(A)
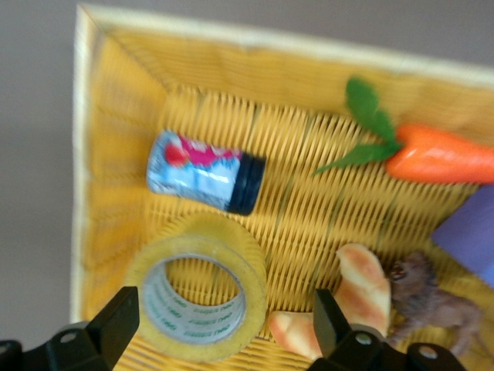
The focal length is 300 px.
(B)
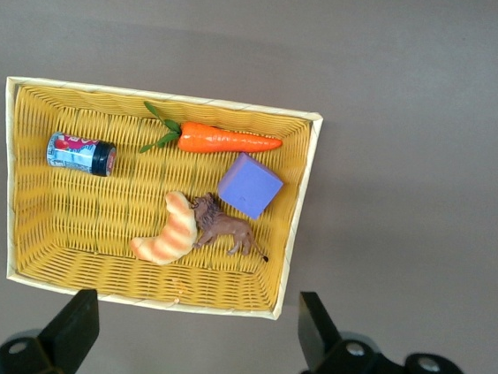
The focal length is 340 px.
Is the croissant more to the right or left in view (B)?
left
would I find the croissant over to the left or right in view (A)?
right
